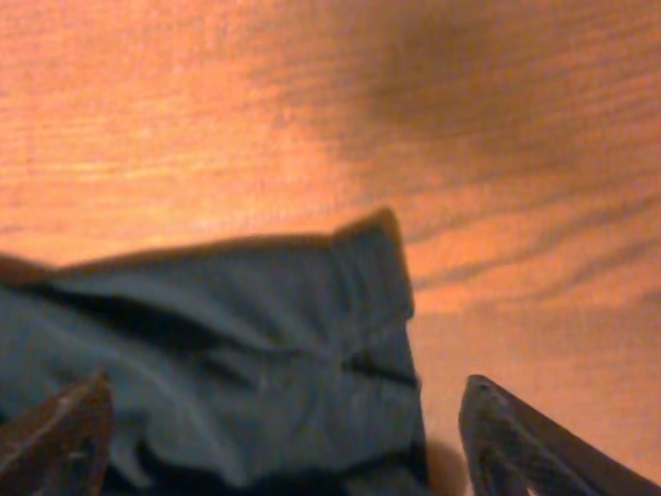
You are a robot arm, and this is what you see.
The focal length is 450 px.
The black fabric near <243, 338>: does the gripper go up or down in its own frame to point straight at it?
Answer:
down
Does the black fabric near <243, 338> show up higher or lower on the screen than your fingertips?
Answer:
higher
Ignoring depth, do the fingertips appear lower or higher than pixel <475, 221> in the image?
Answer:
lower
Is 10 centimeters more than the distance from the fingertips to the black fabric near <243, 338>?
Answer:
no
